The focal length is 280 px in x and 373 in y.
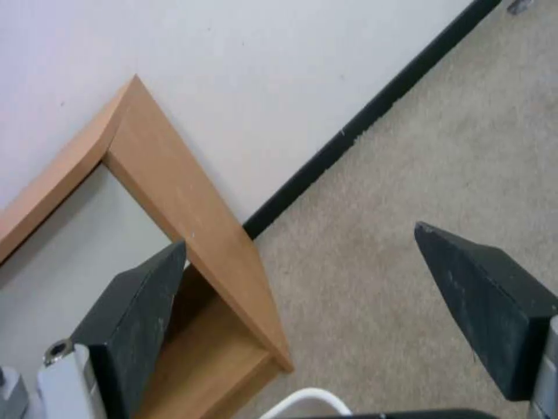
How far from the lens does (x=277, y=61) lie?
2.190ft

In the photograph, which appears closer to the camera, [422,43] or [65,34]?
[65,34]

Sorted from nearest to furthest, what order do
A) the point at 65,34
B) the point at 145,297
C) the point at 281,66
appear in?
1. the point at 145,297
2. the point at 65,34
3. the point at 281,66

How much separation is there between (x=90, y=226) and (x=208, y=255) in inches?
6.33

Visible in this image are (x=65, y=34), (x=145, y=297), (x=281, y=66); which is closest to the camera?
(x=145, y=297)

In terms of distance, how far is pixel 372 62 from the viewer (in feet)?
2.441

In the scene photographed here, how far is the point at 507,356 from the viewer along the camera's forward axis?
7.7 centimetres

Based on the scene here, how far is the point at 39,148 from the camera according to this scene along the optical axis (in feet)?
1.902

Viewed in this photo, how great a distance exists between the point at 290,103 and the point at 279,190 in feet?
0.598

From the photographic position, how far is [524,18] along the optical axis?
73.6 cm

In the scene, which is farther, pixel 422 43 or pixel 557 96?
pixel 422 43

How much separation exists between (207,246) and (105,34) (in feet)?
1.268

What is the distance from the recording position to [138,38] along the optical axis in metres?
0.566

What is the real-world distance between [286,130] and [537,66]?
585mm

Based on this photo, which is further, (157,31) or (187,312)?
(187,312)

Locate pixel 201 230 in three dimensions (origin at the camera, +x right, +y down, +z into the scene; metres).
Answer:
(-0.128, 0.024, 0.470)

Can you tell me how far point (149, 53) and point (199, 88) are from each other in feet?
0.365

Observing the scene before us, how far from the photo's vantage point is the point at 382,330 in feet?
1.658

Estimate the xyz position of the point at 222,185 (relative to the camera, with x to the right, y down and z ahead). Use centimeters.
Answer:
(-14.7, -5.0, 73.5)

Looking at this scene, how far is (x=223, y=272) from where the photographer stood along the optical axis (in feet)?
1.529

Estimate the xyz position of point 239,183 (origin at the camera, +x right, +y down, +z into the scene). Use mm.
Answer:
(-103, -54, 748)

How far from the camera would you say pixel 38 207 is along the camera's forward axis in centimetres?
29.6

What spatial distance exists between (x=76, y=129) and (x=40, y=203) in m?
0.362
